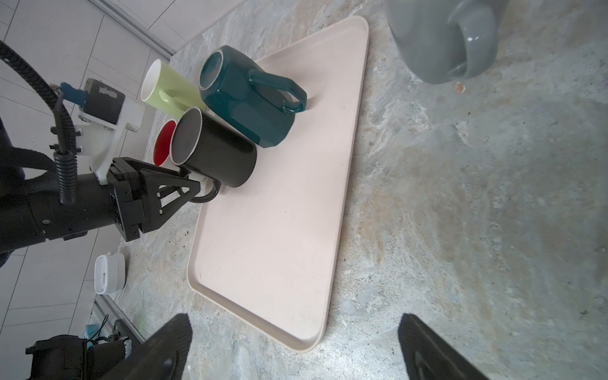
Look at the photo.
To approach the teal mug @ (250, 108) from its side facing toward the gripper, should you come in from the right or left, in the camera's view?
right
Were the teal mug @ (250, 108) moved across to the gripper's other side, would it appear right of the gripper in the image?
yes
